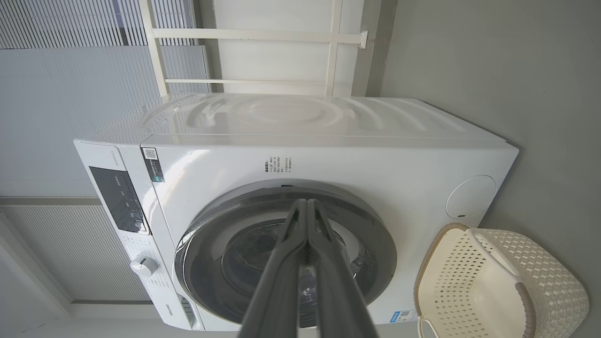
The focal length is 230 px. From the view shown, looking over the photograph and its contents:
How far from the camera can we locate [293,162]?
0.377 metres

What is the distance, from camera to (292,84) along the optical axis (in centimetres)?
106.7
